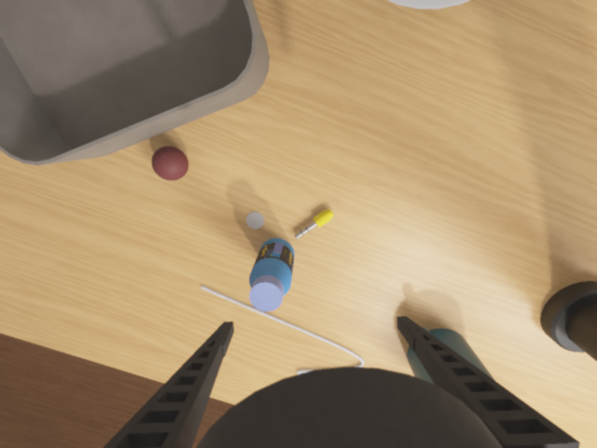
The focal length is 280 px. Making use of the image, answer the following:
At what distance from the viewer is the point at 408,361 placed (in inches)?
15.03

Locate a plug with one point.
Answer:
[318,221]

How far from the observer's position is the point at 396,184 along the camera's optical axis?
1.016 ft

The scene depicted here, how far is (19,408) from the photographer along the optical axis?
174.8cm

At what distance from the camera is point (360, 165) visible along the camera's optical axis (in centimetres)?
30.5

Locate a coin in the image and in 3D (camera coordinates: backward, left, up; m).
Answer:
(255,219), at (-0.327, 0.050, 0.005)

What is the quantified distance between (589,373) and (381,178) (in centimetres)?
39.6

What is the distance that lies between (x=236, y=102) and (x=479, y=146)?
0.830 feet

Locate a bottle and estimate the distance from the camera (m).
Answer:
[271, 274], 0.263 m

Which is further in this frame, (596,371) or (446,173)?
(596,371)

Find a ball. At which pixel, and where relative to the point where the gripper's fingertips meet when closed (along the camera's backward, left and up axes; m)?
(170, 162), offset (-0.130, 0.135, 0.112)

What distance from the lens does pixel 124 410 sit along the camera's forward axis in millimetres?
1719

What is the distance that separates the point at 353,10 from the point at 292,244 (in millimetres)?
239

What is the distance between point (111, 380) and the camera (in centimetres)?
164.6

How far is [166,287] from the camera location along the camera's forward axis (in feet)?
1.19

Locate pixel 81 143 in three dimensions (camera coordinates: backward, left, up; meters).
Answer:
(-0.305, 0.233, 0.087)

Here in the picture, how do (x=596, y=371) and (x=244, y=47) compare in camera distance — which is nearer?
(x=244, y=47)

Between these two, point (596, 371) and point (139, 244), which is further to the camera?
point (596, 371)

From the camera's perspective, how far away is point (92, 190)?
1.067 feet

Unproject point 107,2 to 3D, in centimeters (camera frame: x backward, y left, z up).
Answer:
(-26.3, 17.7, 20.6)

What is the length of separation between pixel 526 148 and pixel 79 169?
481mm
